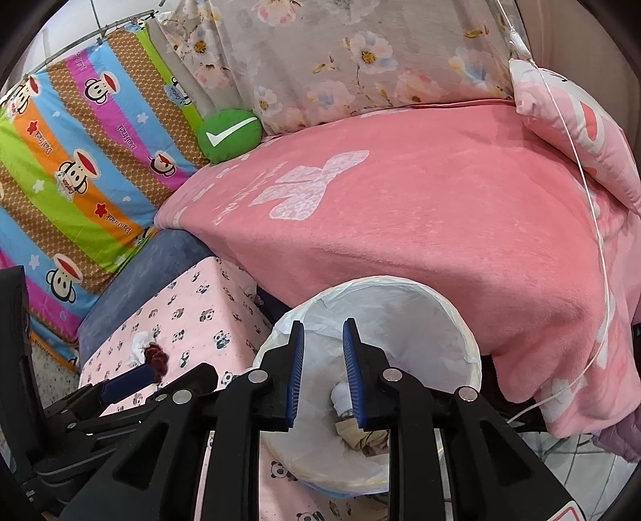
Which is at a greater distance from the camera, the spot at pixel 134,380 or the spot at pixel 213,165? The spot at pixel 213,165.
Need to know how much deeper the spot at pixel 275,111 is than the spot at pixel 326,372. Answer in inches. 23.3 in.
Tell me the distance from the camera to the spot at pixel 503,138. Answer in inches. 14.1 in.
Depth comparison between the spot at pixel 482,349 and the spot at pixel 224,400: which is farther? The spot at pixel 482,349.
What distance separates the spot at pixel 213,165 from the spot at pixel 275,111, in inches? 17.4 in.
